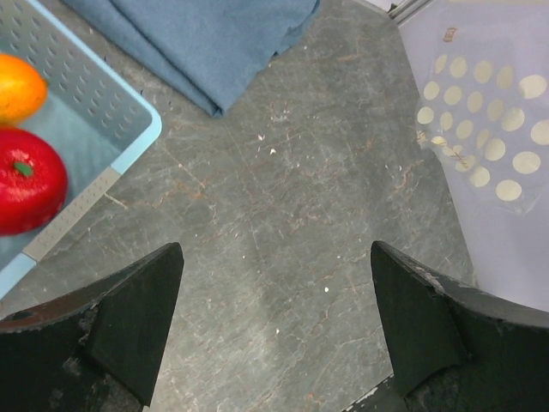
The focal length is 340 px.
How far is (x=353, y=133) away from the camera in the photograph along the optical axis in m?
0.588

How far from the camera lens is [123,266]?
30.9cm

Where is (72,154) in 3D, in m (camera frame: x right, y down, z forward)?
(-0.190, -0.047, 0.303)

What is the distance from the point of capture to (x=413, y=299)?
0.101 metres

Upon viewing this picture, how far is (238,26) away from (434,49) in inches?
22.13

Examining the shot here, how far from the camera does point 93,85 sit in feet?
0.899

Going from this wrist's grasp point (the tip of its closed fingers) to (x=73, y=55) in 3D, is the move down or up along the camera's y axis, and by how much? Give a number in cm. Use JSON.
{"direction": "up", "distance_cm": 13.7}

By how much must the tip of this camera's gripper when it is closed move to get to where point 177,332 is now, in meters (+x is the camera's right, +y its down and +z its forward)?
(-0.096, 0.104, 0.174)

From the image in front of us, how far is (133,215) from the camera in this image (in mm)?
326

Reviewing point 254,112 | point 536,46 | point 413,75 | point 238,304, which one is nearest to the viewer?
point 238,304

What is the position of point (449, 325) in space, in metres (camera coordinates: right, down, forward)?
(0.041, 0.029, 0.079)

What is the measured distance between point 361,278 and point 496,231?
41.6 centimetres

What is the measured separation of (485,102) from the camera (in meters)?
0.722

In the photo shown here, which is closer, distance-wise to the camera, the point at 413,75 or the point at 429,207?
the point at 429,207

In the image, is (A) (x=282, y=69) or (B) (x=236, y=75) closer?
(B) (x=236, y=75)

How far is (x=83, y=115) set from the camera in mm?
310

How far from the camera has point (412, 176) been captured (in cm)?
67.4

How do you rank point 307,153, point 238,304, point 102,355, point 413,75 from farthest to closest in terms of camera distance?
point 413,75 > point 307,153 > point 238,304 > point 102,355

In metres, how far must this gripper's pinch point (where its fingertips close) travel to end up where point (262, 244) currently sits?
0.264

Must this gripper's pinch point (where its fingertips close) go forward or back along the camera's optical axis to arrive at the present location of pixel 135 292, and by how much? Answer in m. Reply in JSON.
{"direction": "back", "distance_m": 0.051}

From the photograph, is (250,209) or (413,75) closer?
(250,209)

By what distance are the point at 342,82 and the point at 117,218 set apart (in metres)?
0.460

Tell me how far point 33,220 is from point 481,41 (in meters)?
0.863

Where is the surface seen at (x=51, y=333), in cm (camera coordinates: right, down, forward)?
(-4.3, 2.4, 6.3)

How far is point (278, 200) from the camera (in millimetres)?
443

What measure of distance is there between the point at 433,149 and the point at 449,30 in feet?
0.916

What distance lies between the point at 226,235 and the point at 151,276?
0.891 feet
